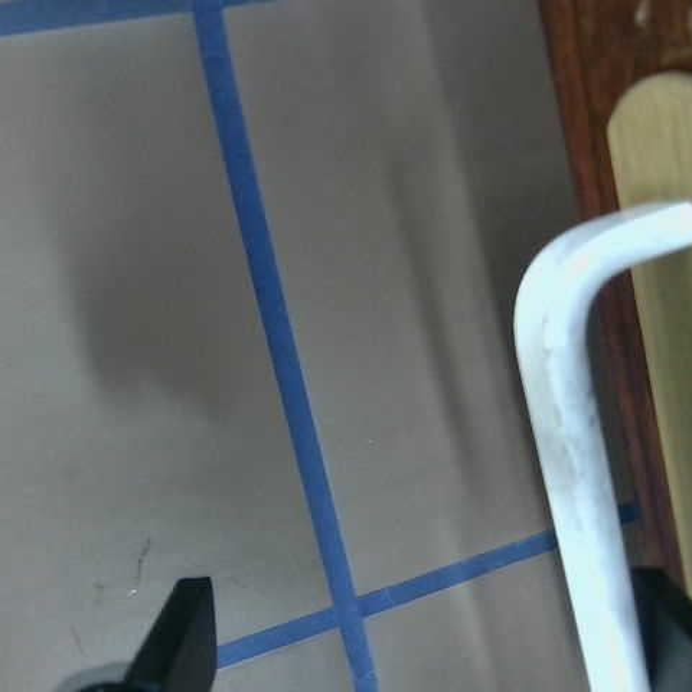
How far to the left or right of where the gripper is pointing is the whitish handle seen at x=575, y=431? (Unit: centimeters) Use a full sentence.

The lateral shift required before the jaws line up with the whitish handle seen at x=575, y=431 is 3cm to the right.

